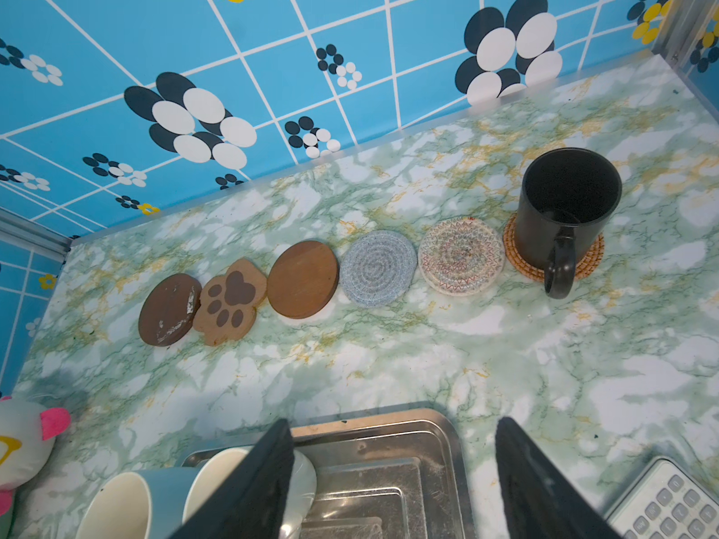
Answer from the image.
Prompt: sideways offset the rattan coaster at pixel (591, 261) vs gripper
Answer in a sentence.
Response: Compared with the fingertips, the rattan coaster at pixel (591, 261) sits off to the side by 22.7 cm to the right.

Prompt: How far is the black cup at pixel (564, 210) in front of your fingers, counting only the direction they point? Answer in a sentence.
Response: Along the gripper's pointing direction, the black cup at pixel (564, 210) lies ahead of the fingertips by 27.6 cm.

Prompt: What is the depth gap between the gripper fingertips and the rattan coaster at pixel (591, 261), along the approach direction only? Answer in a sentence.
Response: The forward offset of the rattan coaster at pixel (591, 261) from the gripper's fingertips along the approach axis is 24.1 cm.

Prompt: Is the black cup at pixel (564, 210) positioned to the left or right of the gripper in this frame? Answer in a sentence.
Response: Relative to my fingers, the black cup at pixel (564, 210) is on my right.

